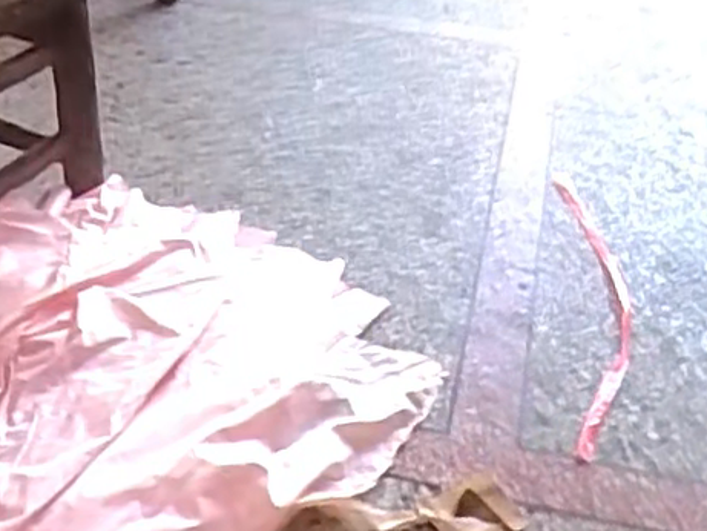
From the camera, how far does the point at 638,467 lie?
0.91 meters

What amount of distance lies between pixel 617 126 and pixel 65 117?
757mm

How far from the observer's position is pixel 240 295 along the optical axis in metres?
1.01

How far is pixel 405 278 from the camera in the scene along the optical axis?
1.10 m

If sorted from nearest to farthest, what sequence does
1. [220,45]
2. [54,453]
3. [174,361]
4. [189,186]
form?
[54,453] → [174,361] → [189,186] → [220,45]

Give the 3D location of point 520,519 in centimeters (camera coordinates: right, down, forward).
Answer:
(15.0, 22.8, 85.4)

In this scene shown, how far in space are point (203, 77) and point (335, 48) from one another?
0.680 ft

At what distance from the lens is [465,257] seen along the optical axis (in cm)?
113.1

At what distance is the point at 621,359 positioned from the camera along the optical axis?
39.94 inches

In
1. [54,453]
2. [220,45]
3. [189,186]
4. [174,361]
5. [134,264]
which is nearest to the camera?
[54,453]

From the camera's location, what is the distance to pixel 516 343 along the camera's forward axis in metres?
1.03

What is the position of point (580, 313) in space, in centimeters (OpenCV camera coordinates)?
(25.4, 5.4, 106.7)

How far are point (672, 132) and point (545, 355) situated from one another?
49.9 centimetres

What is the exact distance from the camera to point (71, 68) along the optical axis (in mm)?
1025

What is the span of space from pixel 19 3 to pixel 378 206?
0.48 m

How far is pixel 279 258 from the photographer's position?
1.10 metres

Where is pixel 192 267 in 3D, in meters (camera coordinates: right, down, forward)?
(-0.174, 0.002, 1.022)

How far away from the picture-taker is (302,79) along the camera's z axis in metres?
1.40

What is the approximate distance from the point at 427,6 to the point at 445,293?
2.138ft

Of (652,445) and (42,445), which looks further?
(652,445)

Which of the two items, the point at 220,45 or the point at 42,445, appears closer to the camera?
the point at 42,445

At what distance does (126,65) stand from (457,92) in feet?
1.58

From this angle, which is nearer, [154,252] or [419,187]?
[154,252]
